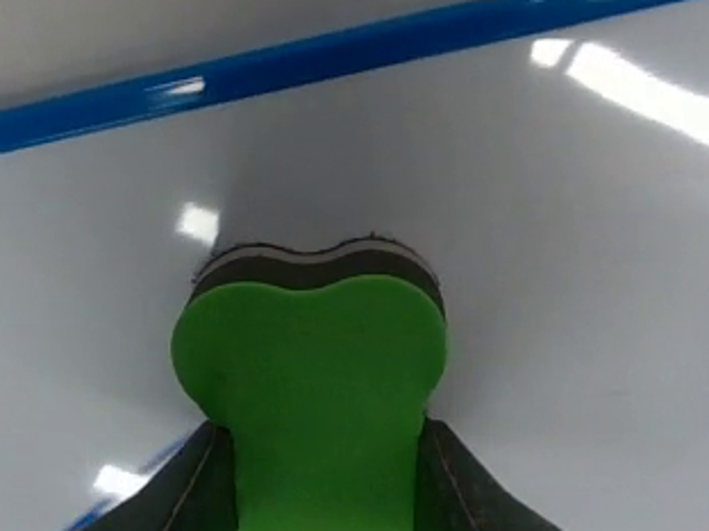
(1) I need the depth offset of the point at 596,504 relative to the point at 94,153, please. [millimetres] No need to be exact. Number only.
Solution: 22
(2) Please tell me the depth of the point at 687,296 as seen from the camera. [millimetres] No need to be exact. Number only.
Solution: 146
(3) The point at 12,464 to the point at 244,189, how far? [millimetres] No need to be exact. Number only.
Solution: 72
(4) Which lies at a shorter distance from the camera: the point at 12,464 or the point at 153,178?
Solution: point at 153,178
(5) Roughly how far is the point at 687,296 from the point at 596,504 in the actual scene? [millimetres] No need to be exact. Number only.
Solution: 44
